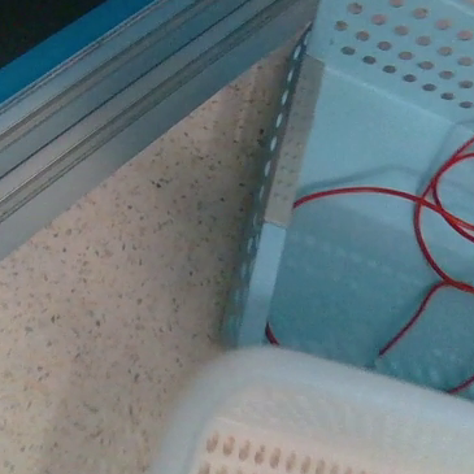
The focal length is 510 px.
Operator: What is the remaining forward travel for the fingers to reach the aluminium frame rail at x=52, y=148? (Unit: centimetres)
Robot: about 20.0 centimetres
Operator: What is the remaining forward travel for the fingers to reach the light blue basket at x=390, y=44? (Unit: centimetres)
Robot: about 24.7 centimetres
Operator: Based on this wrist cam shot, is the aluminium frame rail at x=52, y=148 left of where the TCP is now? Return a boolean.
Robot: true
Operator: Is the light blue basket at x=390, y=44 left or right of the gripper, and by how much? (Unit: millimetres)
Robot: 84 millimetres right
